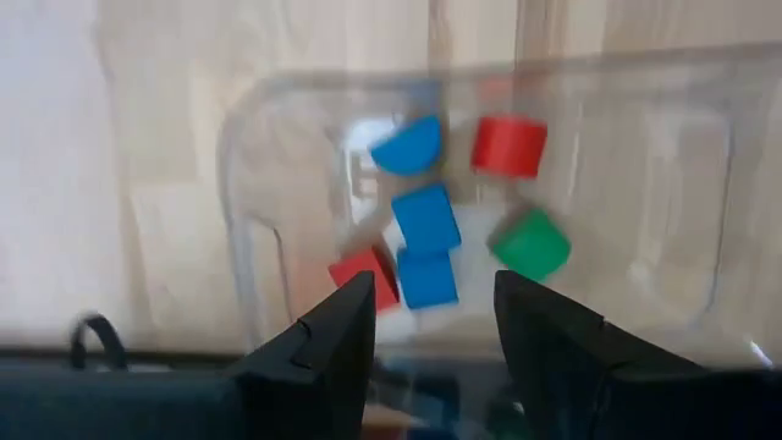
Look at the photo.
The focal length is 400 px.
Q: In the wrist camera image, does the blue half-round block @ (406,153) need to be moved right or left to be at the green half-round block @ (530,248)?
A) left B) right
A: B)
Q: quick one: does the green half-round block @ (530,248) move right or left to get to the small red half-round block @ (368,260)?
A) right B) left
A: B)
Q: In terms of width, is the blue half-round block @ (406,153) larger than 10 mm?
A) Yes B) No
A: A)
